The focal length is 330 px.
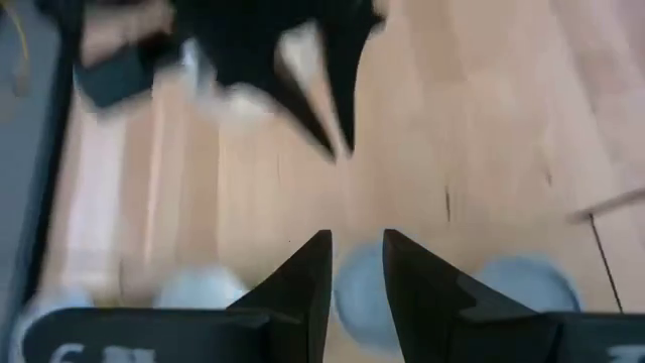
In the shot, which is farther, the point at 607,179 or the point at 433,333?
the point at 607,179

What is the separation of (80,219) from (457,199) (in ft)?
1.43

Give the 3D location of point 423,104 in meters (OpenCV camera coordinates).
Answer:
(0.100, -0.082, 0.330)

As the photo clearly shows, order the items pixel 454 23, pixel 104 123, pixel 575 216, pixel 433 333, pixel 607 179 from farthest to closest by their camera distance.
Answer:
pixel 104 123, pixel 454 23, pixel 607 179, pixel 575 216, pixel 433 333

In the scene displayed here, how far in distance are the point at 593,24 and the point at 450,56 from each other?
0.429 feet

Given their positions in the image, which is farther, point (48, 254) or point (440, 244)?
point (48, 254)

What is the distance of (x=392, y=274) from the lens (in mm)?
92

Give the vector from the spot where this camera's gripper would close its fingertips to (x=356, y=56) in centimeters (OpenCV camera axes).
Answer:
(0.5, -8.0, 4.5)

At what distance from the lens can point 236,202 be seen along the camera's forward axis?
1.155ft

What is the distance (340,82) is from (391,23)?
0.820ft

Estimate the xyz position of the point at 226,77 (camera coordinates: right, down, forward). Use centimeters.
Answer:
(-4.4, -4.8, 14.4)

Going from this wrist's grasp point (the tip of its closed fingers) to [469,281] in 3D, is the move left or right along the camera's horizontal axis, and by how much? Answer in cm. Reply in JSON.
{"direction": "right", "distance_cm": 2.1}

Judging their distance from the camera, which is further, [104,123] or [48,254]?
[104,123]

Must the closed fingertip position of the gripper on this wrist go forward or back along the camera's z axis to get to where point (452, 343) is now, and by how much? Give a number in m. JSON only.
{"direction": "back", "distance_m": 0.050}

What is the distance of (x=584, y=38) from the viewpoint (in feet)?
1.01

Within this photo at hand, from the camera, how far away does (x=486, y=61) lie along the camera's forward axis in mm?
325

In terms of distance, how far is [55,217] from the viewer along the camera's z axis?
1.339 ft

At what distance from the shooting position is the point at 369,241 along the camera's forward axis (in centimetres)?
27.4

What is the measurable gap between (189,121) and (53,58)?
259 mm

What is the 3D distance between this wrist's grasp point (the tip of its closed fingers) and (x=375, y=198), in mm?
210

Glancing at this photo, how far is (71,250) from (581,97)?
570 millimetres

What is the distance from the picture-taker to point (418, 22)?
0.36m

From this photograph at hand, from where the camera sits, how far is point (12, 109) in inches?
18.40

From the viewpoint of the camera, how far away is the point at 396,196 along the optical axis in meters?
0.31

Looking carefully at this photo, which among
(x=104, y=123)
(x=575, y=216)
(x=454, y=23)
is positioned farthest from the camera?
(x=104, y=123)

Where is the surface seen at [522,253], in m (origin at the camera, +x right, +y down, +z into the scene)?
(0.143, 0.050, 0.234)

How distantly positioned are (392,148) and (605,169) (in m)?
0.18
